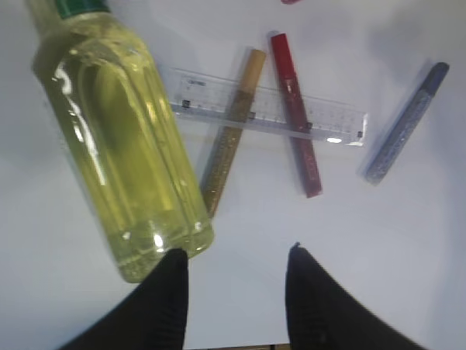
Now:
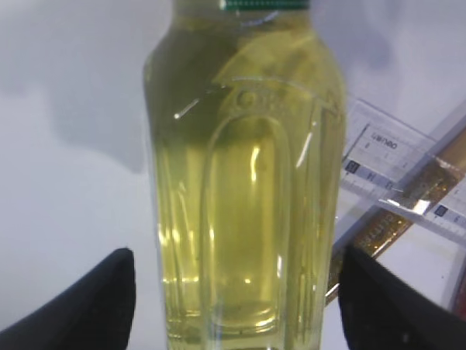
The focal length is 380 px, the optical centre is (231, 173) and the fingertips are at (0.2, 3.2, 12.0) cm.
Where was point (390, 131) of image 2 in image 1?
[197, 77]
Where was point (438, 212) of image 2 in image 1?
[251, 117]
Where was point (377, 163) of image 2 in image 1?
[199, 97]
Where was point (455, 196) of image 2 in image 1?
[257, 104]
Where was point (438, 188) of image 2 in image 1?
[243, 101]
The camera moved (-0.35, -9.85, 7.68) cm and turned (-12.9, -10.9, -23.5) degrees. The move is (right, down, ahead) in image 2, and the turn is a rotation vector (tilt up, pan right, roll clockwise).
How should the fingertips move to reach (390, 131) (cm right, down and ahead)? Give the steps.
Match in image 1: (197, 77)
Lens distortion: small
Corrected for the turn = (197, 77) rotated by (12.9, 10.9, 23.5) degrees = (332, -12)
Parallax in y = -12 - 131 = -143 px
Pixels from centre = -12 - 173 = -185 px
Depth = (focal length * move down - pixels from centre * move ahead) / parallax = (380 * (-9.85) - (-185) * 7.68) / (-143) = (-3743 - (-1420.8)) / (-143) = -2322.2 / (-143) = 16.2 cm
Right of the camera = (x - centre x) * depth / focal length = (390 - 231) * 16.2 / 380 = 6.8 cm
Down from the camera = (y - centre y) * depth / focal length = (131 - 173) * 16.2 / 380 = -1.8 cm
From the fingertips = (right, down, depth) - fingertips = (6.8, -1.8, 16.2) - (0.2, 3.2, 12.0) = (6.6, -5.0, 4.2) cm
Would closing now pinch that exact spot? no
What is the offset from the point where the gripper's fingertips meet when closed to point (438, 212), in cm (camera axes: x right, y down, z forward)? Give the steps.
Match in image 1: (251, 117)
Lens distortion: small
Corrected for the turn = (251, 117) rotated by (12.9, 10.9, 23.5) degrees = (368, 53)
Parallax in y = 53 - 212 = -159 px
Pixels from centre = 53 - 173 = -120 px
Depth = (focal length * move down - pixels from centre * move ahead) / parallax = (380 * (-9.85) - (-120) * 7.68) / (-159) = (-3743 - (-921.6)) / (-159) = -2821.4 / (-159) = 17.7 cm
Right of the camera = (x - centre x) * depth / focal length = (438 - 231) * 17.7 / 380 = 9.6 cm
Down from the camera = (y - centre y) * depth / focal length = (212 - 173) * 17.7 / 380 = 1.8 cm
From the fingertips = (right, down, depth) - fingertips = (9.6, 1.8, 17.7) - (0.2, 3.2, 12.0) = (9.4, -1.4, 5.7) cm
Would closing now pinch that exact spot? no
